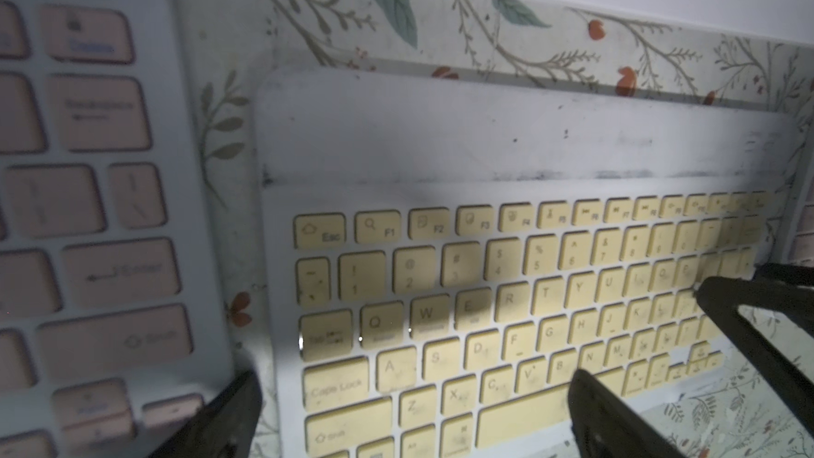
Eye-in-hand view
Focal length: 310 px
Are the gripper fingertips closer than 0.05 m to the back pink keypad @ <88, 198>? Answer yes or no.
No

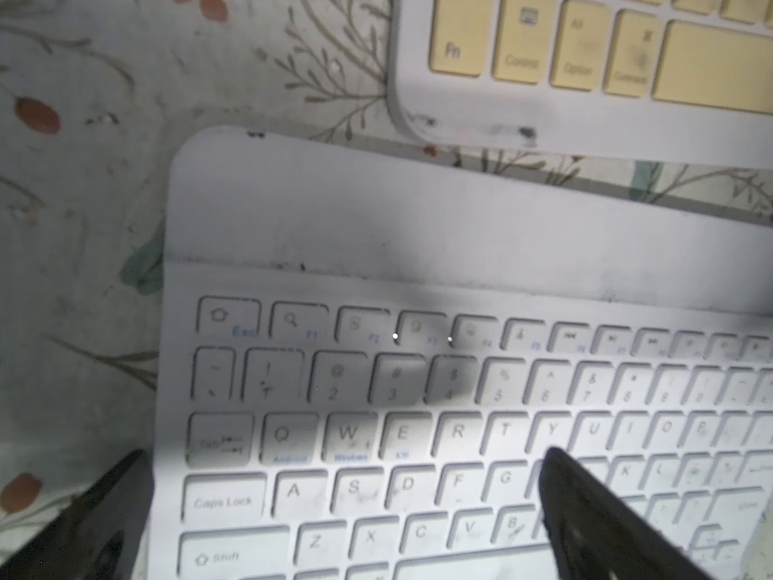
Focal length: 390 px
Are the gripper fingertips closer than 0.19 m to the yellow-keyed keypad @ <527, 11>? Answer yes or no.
Yes

